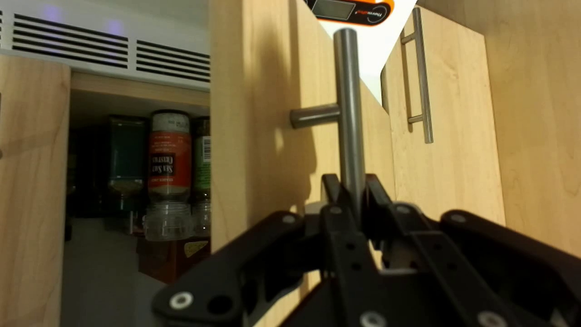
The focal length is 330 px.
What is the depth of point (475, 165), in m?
0.594
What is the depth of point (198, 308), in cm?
8.1
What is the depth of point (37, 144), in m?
0.256
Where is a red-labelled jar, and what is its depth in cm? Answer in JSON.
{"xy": [169, 159], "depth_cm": 34.3}
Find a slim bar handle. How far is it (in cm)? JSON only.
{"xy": [349, 104], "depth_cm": 15.4}
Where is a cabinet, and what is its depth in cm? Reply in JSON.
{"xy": [141, 85], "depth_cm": 31.6}
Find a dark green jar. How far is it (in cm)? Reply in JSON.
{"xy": [128, 155], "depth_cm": 35.7}
